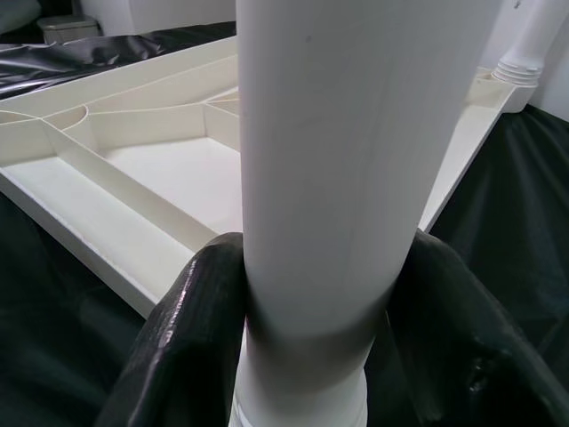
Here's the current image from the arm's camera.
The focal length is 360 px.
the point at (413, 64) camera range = 2.0 in.
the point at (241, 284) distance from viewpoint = 2.8 in.
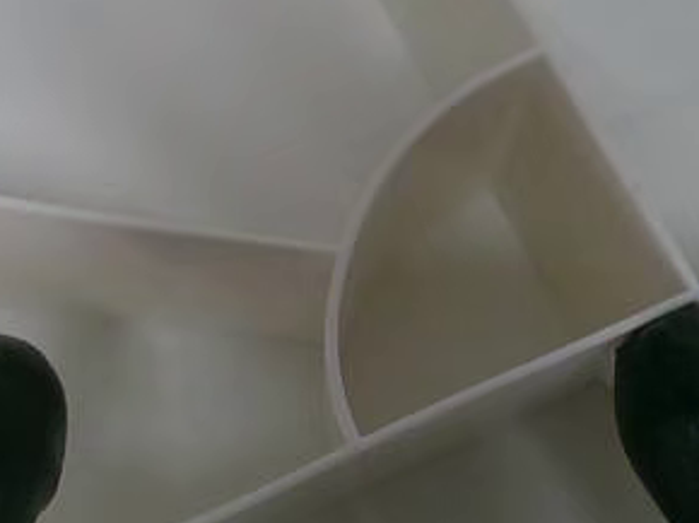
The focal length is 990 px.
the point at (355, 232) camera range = 4.8 in.
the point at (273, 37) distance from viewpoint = 6.4 in.
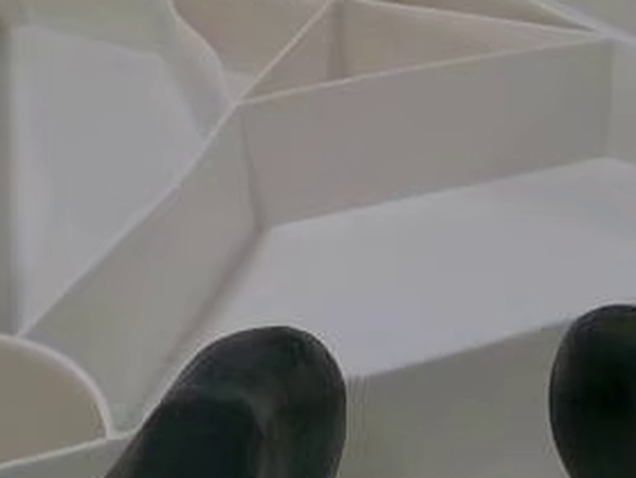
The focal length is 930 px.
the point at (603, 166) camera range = 9.4 in.
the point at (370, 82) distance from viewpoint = 9.1 in.
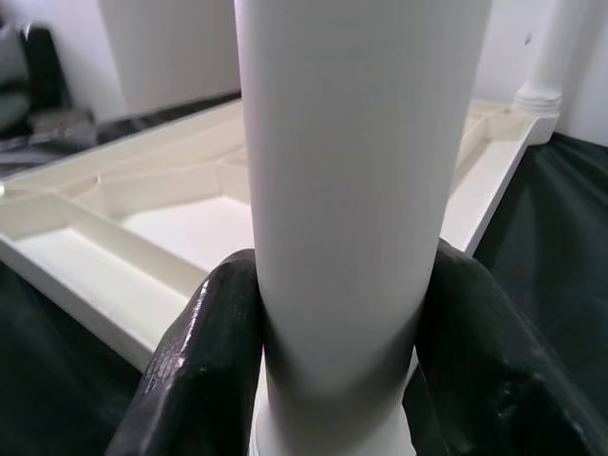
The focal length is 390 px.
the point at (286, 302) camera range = 2.6 in.
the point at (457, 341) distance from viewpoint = 2.5 in.
